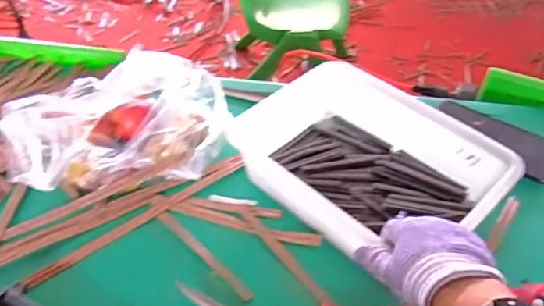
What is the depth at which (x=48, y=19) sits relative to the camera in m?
1.749

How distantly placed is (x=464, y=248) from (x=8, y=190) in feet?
1.597

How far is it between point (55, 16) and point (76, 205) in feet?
4.721

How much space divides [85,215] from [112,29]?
1323mm

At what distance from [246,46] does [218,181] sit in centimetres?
109.7

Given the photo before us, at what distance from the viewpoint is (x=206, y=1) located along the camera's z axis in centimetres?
187.3

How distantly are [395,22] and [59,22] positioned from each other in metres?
1.172

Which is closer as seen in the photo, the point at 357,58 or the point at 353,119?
the point at 353,119

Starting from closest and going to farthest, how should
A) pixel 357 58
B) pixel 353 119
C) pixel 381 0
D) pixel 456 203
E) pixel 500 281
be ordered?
pixel 500 281 < pixel 456 203 < pixel 353 119 < pixel 357 58 < pixel 381 0

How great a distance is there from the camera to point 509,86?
2.516ft

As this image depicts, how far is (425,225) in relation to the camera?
41.0 centimetres

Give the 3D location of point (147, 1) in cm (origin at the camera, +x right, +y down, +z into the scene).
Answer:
(-45.9, -55.8, 185.5)

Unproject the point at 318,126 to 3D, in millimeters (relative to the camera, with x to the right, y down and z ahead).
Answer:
(61, -34, 670)

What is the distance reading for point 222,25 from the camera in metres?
1.748

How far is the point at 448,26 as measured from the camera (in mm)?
1760

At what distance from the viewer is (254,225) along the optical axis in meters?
0.554

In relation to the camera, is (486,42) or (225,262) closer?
(225,262)

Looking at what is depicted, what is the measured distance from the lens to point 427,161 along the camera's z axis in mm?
617

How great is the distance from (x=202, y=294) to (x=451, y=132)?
0.331m

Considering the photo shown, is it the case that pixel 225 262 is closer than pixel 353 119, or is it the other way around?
pixel 225 262

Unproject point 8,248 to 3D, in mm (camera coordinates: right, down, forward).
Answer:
(-279, 101, 522)

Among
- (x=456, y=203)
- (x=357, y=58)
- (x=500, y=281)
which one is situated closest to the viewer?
(x=500, y=281)

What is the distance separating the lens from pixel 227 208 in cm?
57.4
